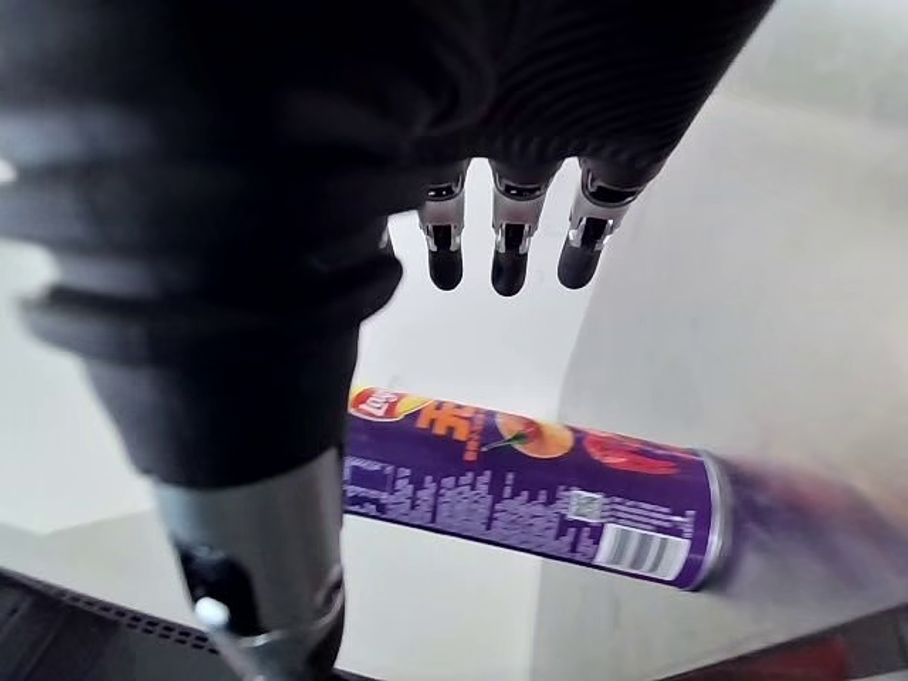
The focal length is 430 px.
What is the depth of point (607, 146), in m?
0.08
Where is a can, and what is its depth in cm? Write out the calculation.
Position in the image: (610, 502)
Opposite edges: (523, 551), (548, 422)
Apparent span = sqrt((548 - 523)**2 + (551 - 422)**2) = 131 px
Physical span ~ 5.3 cm
Depth = focal length * physical span / apparent span = 430 * 5.3 / 131 = 17.4 cm
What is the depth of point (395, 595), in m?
0.55
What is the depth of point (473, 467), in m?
0.17
